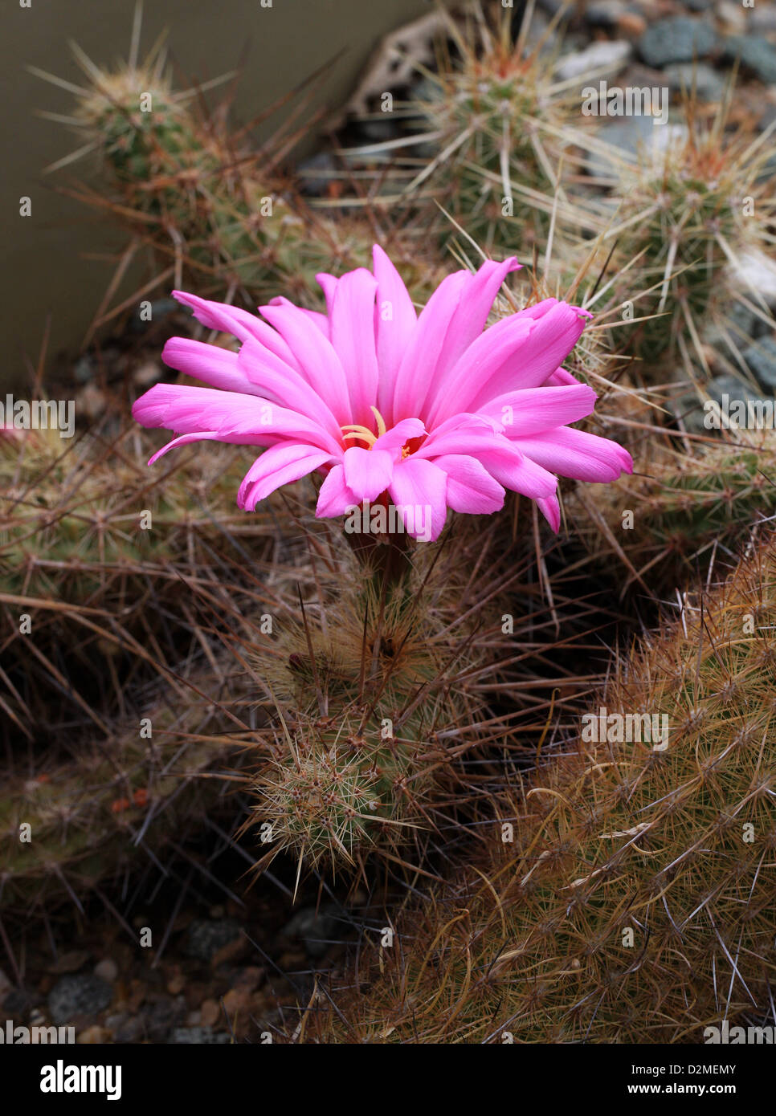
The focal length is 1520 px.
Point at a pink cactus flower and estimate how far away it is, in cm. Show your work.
Location: (391, 397)
Edges: (146, 393), (592, 409)
Size in pixels = √((592 - 146)² + (409 - 393)²) = 446 px
Physical size ≈ 7.8 cm
Depth = focal length · physical size / size in pixels = 1520 · 7.8 / 446 = 26.6 cm
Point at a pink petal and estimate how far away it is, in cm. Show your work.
Location: (228, 415)
Edges: (136, 402), (335, 440)
Size in pixels = √((335 - 136)² + (440 - 402)²) = 203 px
Physical size ≈ 3.4 cm
Depth = focal length · physical size / size in pixels = 1520 · 3.4 / 203 = 25.5 cm
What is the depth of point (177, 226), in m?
0.387
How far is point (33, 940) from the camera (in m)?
0.354
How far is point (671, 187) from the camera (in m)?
0.358
